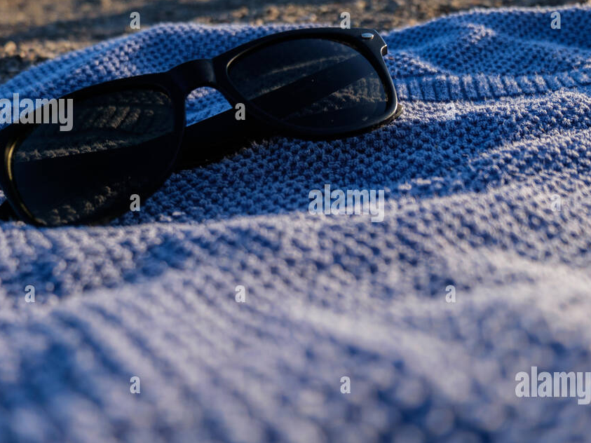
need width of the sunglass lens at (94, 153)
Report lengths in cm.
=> 5.2
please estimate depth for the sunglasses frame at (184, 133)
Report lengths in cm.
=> 21.8
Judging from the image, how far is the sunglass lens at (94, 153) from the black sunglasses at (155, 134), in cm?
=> 1.9
